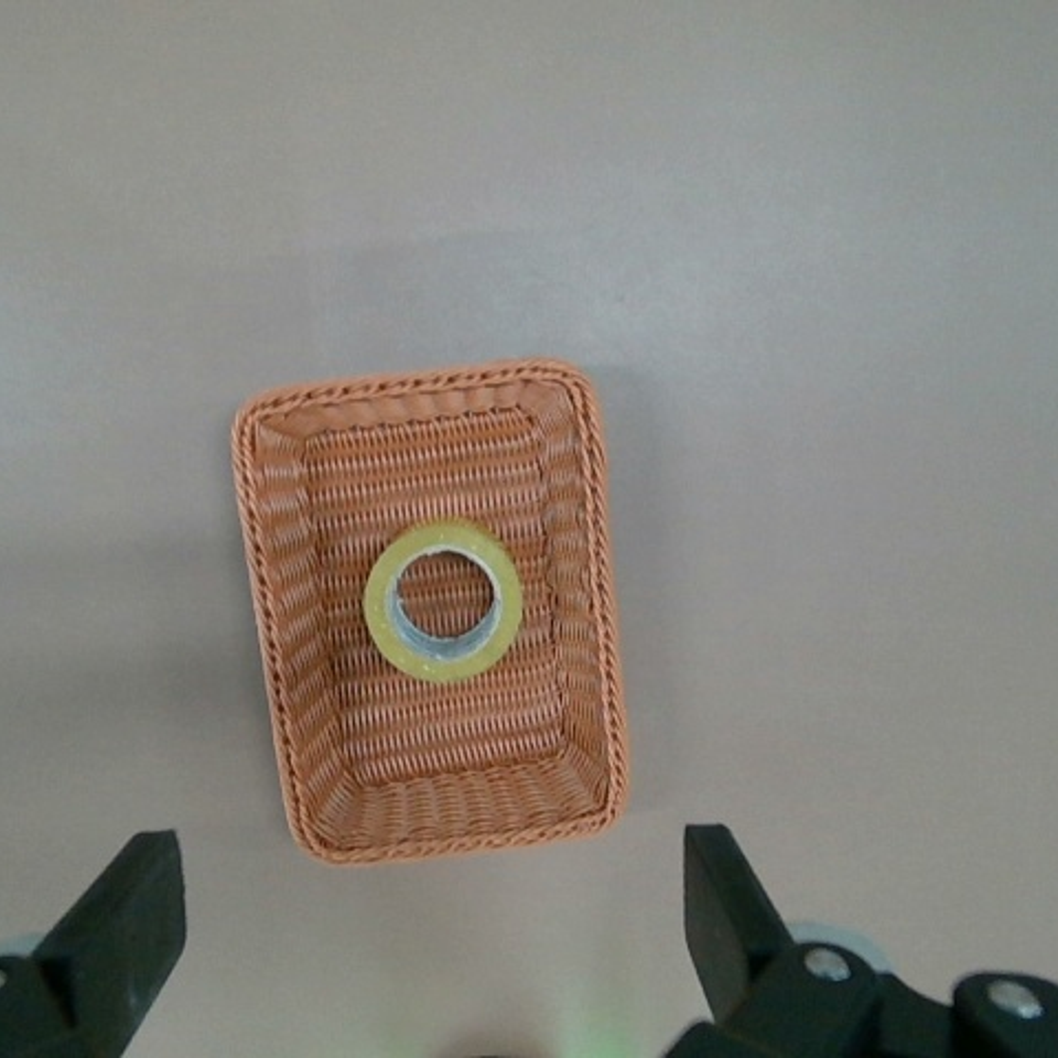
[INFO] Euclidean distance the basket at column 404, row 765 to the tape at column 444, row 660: 10.7 cm
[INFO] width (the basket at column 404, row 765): 24.3 cm
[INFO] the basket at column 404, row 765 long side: 34.3 cm
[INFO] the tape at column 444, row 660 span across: 11.2 cm
